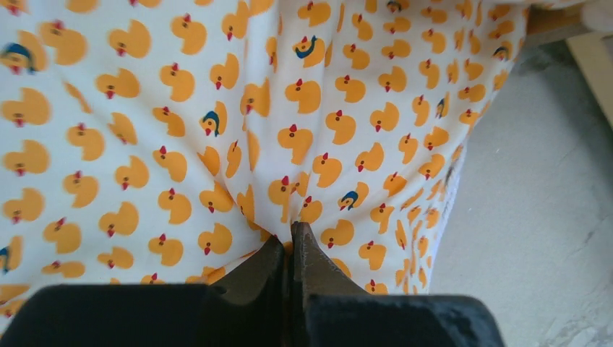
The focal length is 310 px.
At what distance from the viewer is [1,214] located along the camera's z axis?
0.155m

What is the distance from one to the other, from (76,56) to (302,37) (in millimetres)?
112

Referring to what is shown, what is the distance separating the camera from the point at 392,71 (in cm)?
18.3

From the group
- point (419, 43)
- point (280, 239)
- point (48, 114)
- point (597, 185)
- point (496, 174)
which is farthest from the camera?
point (597, 185)

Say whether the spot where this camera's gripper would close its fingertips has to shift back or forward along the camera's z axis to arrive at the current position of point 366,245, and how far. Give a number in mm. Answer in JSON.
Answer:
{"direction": "forward", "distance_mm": 35}

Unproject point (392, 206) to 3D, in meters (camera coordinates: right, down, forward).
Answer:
(0.049, 0.018, 0.190)

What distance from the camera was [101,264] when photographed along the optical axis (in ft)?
0.546

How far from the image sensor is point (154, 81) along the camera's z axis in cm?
15.8

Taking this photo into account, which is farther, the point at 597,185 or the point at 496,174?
the point at 597,185

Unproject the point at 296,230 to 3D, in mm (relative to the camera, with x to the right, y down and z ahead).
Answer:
(-6, 23, 130)

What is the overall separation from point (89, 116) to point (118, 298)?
161mm

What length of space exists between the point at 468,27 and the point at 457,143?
0.242ft

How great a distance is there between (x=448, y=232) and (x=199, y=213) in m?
0.216

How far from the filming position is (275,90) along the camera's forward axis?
15.8 centimetres

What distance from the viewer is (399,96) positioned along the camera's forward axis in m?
0.185

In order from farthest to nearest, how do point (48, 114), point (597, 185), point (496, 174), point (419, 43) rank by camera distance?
point (597, 185) > point (496, 174) > point (419, 43) > point (48, 114)

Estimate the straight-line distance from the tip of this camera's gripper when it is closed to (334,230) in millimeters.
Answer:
38

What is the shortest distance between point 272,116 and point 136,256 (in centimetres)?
10.6

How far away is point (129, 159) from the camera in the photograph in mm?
163

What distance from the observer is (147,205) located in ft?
0.546

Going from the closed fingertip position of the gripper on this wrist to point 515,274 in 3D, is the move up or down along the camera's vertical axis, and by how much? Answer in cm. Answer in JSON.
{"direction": "down", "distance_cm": 7.2}

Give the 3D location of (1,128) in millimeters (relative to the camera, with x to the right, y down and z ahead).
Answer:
(-151, -23, 150)

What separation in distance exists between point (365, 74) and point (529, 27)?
137 mm

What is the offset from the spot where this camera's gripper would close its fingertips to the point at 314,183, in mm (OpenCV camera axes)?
(10, -20, 23)

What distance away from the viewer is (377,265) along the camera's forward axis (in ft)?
0.603

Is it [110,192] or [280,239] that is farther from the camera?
[110,192]
